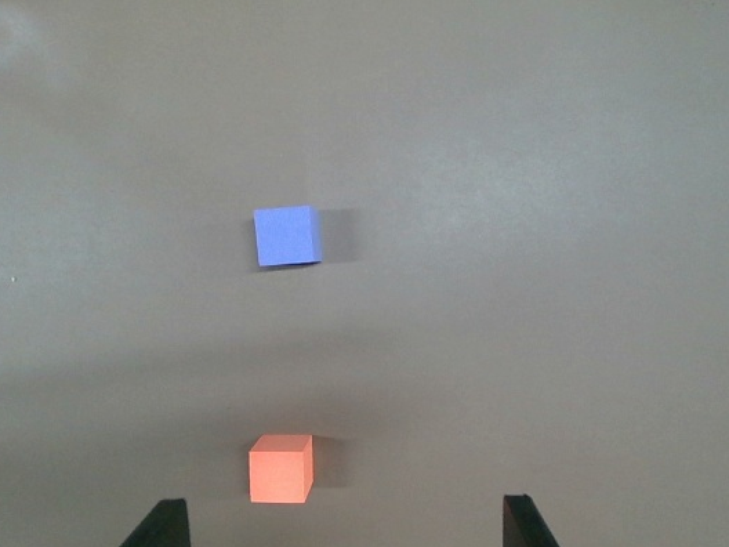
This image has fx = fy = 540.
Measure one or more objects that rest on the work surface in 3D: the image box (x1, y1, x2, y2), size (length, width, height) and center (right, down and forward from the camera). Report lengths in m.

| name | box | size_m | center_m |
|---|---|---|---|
| orange cube | [249, 435, 313, 504] | [0.069, 0.063, 0.062] | [-0.093, 0.222, 0.614] |

